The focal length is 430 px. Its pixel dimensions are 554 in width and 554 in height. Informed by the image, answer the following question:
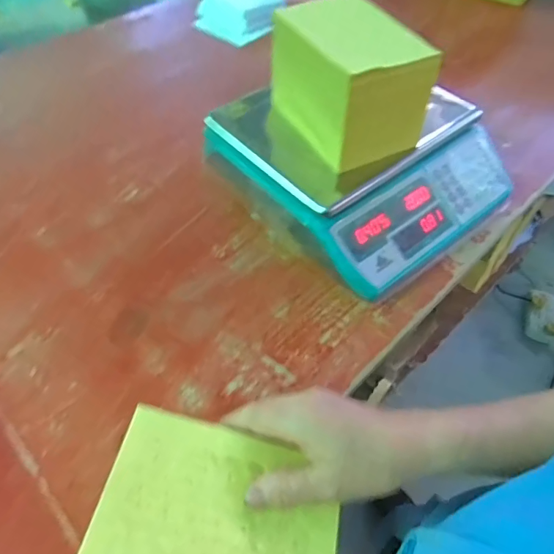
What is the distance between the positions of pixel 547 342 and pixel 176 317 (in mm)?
1385

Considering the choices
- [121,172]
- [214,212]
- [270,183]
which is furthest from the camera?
[121,172]

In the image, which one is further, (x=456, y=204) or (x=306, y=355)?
(x=456, y=204)

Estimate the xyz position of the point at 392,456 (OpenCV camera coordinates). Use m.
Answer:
(0.078, 0.121, 0.291)

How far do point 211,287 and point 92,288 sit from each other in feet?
0.469

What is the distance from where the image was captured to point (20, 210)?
1.929 ft

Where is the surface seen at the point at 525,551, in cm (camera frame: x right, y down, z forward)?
(11.9, 13.1, 20.7)

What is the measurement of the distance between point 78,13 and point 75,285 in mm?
2480

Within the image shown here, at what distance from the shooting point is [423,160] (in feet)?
1.747

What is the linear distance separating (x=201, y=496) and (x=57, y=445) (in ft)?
0.661

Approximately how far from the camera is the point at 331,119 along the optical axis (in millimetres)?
466

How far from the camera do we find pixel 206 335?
0.489 meters

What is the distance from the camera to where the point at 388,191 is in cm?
50.8

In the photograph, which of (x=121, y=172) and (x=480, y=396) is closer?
(x=121, y=172)

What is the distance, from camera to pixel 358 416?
0.311 metres

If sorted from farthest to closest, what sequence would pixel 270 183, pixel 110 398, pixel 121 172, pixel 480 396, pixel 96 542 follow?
pixel 480 396
pixel 121 172
pixel 270 183
pixel 110 398
pixel 96 542

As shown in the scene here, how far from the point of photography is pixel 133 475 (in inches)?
11.63

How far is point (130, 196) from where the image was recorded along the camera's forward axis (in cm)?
61.7

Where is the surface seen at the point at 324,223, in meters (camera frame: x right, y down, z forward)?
(0.052, -0.059, 0.472)

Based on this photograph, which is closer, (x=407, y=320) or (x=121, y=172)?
(x=407, y=320)

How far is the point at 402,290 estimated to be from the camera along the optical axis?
0.517 metres

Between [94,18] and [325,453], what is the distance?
2714 mm

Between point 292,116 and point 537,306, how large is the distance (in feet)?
4.528
